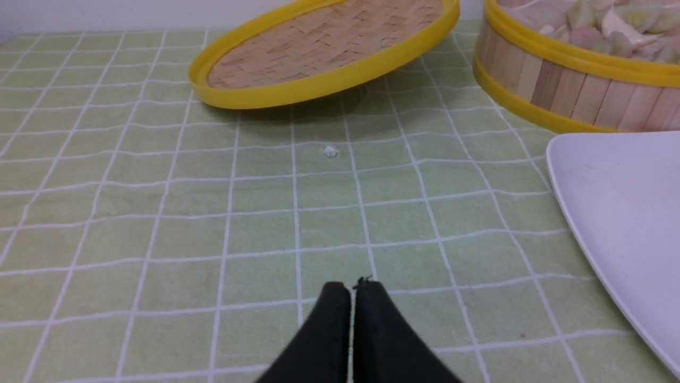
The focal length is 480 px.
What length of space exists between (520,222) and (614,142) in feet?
0.37

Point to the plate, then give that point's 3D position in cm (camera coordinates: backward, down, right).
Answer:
(622, 223), at (-32.8, 1.7, 19.1)

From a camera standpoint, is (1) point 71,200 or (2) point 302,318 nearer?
(2) point 302,318

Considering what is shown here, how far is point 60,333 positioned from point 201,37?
38.8cm

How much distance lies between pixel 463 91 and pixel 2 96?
1.461ft

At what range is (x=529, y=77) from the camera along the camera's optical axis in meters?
0.41

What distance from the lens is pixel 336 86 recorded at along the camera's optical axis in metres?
0.35

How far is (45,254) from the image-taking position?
31.1cm

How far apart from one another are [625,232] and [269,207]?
24.3 centimetres

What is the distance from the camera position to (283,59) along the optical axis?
1.597 feet

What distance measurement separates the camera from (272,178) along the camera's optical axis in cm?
36.8

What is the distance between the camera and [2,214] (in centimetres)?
33.8

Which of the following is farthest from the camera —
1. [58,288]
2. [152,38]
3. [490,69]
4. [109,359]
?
[152,38]

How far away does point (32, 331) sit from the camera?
0.27m

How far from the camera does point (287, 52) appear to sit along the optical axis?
499mm

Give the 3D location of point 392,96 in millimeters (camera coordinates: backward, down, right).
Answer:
(-456, -96, 49)

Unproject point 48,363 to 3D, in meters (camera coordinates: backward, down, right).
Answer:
(-0.254, 0.088, -0.155)

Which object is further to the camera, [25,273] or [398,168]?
[398,168]
